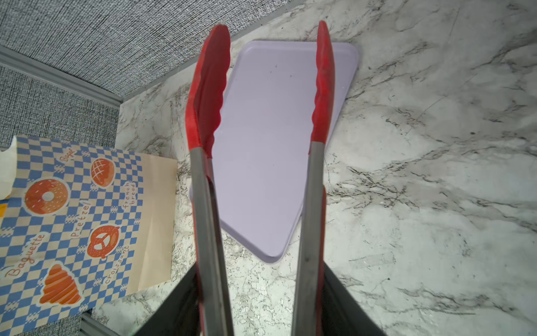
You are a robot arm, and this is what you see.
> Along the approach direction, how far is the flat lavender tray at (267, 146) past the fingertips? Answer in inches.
11.2 in
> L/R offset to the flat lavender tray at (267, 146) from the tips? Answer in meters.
0.017 m right
